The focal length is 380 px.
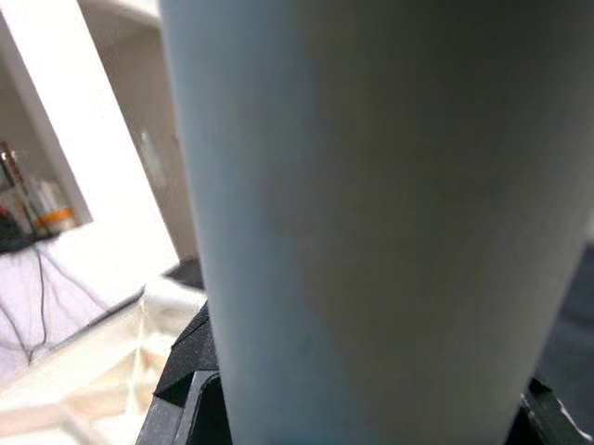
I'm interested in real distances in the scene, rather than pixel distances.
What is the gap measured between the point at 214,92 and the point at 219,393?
52 millimetres

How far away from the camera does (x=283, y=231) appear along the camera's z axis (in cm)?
4.8

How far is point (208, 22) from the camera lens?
0.043m

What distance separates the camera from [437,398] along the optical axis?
0.055 m

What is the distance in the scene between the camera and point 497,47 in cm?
3.8

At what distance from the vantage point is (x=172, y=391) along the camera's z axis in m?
0.067

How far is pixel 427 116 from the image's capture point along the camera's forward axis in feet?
0.132

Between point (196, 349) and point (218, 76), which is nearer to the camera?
point (218, 76)

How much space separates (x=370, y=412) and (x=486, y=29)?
0.052m

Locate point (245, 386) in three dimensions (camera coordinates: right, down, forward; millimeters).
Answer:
(-9, 28, 62)

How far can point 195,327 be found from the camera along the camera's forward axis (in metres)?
0.080

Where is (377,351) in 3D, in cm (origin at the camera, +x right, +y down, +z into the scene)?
(1.1, 1.8, 5.1)

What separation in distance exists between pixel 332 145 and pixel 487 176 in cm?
1.8

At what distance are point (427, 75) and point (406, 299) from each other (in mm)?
27

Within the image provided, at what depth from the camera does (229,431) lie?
0.222 ft

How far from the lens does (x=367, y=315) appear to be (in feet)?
0.162

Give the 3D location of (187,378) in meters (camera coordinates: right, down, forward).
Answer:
(-0.020, 0.029, 0.068)

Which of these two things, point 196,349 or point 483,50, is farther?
point 196,349

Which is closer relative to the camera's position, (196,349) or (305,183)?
(305,183)
